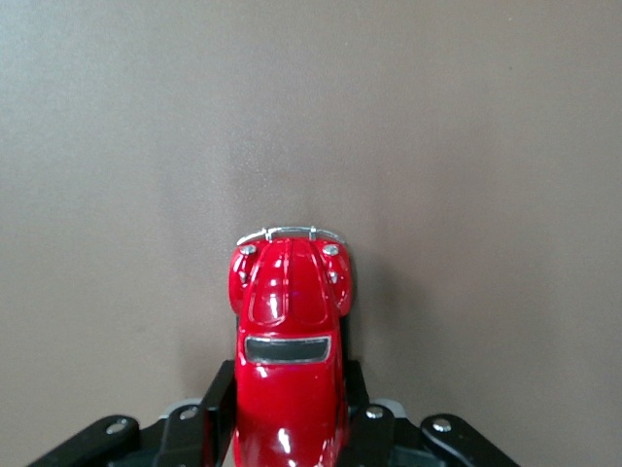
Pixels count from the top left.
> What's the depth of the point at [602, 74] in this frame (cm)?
Roughly 15.0 centimetres.
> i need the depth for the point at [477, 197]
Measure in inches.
Roughly 6.1 inches.
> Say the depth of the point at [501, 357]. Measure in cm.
Roughly 15.7 centimetres.
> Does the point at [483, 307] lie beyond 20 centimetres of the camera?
No.
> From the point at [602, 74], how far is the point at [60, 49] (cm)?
Roughly 22.5 centimetres.
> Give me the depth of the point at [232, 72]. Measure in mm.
Roughly 157 millimetres.
